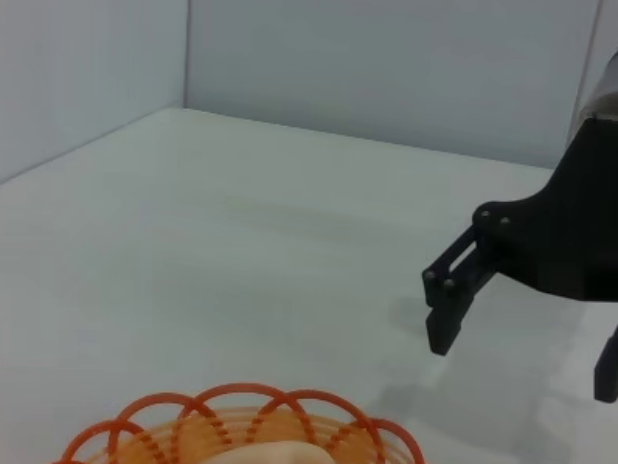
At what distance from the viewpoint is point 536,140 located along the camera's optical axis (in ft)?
2.911

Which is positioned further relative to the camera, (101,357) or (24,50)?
(24,50)

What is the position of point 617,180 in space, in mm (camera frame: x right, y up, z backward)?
(134, 22, -429)

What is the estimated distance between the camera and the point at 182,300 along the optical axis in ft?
1.835

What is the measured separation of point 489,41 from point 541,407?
0.461 metres

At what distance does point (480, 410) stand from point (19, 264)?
0.292 meters

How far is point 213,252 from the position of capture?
632mm

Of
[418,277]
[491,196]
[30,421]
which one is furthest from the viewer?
[491,196]

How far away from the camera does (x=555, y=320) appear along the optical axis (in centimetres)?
59.1

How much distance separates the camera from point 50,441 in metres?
0.412

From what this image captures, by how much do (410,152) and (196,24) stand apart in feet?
0.808

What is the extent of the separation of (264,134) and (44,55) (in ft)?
0.856

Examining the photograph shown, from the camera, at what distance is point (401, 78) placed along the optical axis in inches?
35.48

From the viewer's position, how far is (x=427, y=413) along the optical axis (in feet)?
1.548

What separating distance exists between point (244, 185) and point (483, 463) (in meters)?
0.382

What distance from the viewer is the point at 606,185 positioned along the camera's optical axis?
0.429 m

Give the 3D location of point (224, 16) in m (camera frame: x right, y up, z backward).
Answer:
(-0.083, 0.210, -0.928)

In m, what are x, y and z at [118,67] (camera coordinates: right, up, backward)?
(-0.165, 0.143, -0.821)

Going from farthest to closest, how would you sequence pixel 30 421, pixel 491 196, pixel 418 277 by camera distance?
1. pixel 491 196
2. pixel 418 277
3. pixel 30 421

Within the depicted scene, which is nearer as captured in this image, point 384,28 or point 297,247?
point 297,247

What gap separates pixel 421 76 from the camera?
0.896 m

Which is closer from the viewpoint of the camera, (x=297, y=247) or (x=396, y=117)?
(x=297, y=247)

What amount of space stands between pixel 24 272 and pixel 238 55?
432mm
